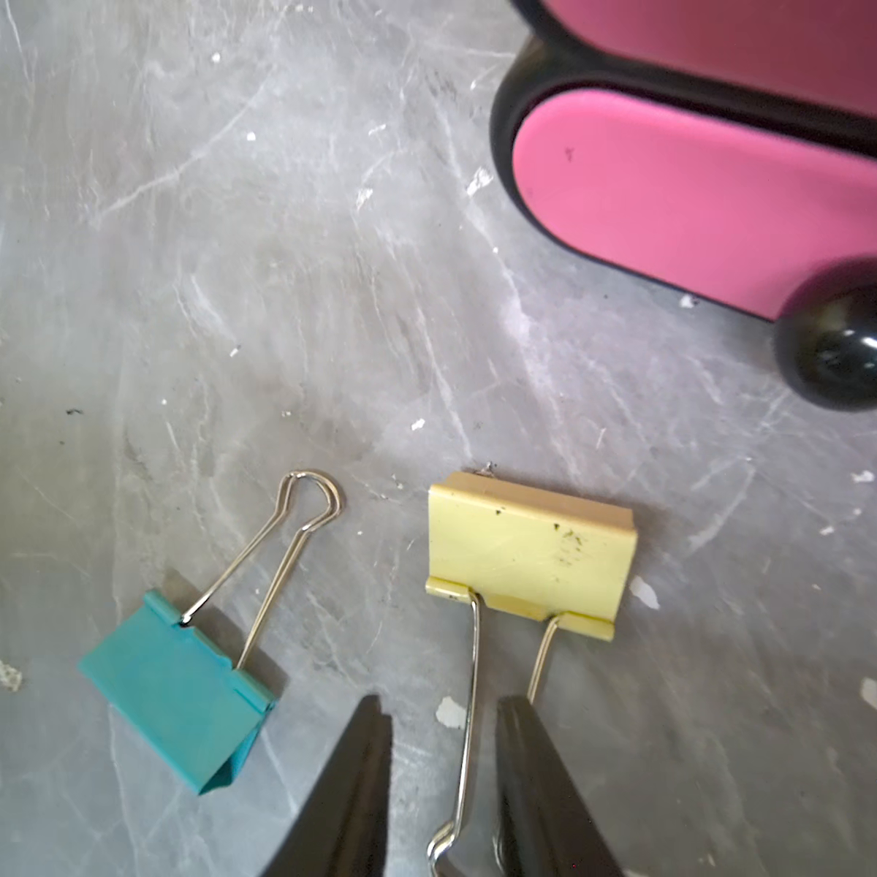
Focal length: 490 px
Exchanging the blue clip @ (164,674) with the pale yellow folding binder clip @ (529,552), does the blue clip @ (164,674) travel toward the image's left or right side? Right
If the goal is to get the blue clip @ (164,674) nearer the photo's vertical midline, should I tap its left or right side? Left
